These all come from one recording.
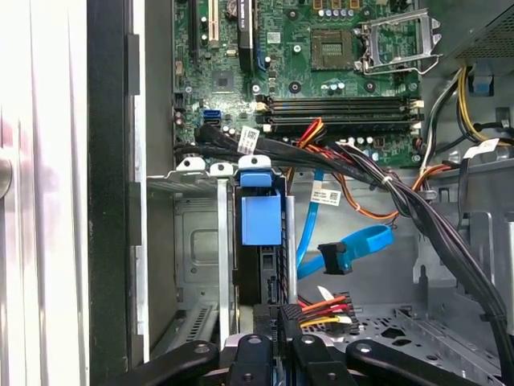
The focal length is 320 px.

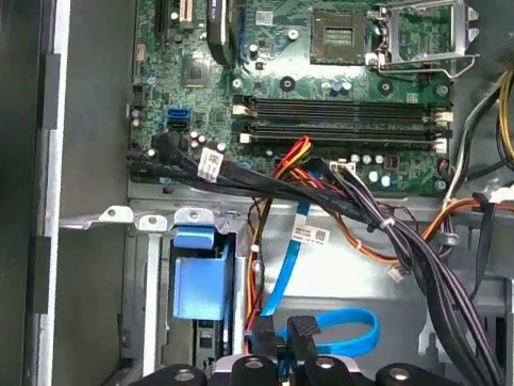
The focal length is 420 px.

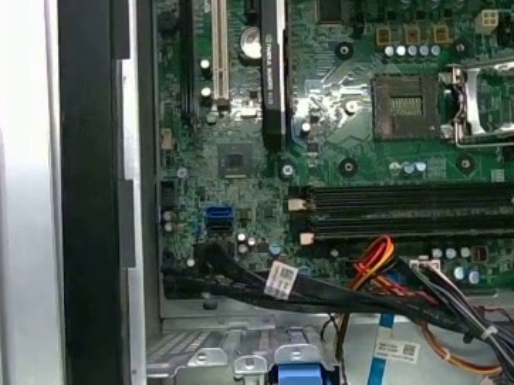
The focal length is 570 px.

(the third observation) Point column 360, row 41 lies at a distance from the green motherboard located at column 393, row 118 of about 5.5 centimeters.
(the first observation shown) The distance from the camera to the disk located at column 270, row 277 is 17.6 centimeters.
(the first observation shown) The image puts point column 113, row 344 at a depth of 15.3 centimeters.
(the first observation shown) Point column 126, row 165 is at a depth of 15.7 centimeters.
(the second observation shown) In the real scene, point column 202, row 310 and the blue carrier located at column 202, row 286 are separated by 1.1 centimeters, point to point.
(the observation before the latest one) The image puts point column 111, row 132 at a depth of 28.0 centimeters.
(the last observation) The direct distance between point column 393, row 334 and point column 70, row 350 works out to 18.4 centimeters.
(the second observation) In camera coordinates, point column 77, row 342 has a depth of 25.1 centimeters.
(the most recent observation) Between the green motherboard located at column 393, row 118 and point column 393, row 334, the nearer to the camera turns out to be point column 393, row 334.
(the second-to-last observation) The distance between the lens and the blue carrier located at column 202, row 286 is 18.6 centimeters.
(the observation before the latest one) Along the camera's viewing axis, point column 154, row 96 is 32.6 centimeters out.
